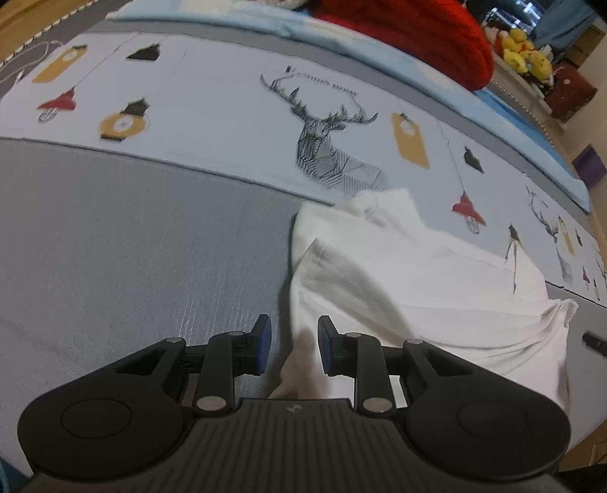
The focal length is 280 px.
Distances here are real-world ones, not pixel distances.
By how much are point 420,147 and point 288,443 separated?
462mm

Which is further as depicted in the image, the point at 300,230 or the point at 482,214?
the point at 482,214

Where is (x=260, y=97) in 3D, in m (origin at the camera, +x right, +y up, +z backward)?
(-0.049, 0.212, -0.343)

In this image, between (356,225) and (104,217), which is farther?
(356,225)

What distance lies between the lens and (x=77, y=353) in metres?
0.163

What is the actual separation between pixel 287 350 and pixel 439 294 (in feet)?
0.592

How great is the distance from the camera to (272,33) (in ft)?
1.496

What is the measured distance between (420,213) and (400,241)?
72 millimetres

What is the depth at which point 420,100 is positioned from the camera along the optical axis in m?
0.505

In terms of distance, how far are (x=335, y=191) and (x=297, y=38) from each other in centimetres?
41.4

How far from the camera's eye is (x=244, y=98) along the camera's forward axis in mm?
333

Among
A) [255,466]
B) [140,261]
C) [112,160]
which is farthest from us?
[112,160]

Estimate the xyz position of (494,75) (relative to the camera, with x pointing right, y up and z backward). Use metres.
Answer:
(0.996, 0.894, -0.948)

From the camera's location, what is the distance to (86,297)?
0.183 m

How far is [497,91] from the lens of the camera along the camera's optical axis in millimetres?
879

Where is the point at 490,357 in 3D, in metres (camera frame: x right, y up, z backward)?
(0.219, -0.118, -0.249)

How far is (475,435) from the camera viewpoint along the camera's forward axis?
0.043 meters

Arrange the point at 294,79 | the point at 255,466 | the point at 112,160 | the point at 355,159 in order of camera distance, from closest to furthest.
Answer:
the point at 255,466 < the point at 112,160 < the point at 355,159 < the point at 294,79

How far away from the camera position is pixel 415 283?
0.279 meters

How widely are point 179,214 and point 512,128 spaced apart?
0.955m

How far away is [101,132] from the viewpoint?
0.247 m

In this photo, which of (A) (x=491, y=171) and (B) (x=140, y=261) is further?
(A) (x=491, y=171)
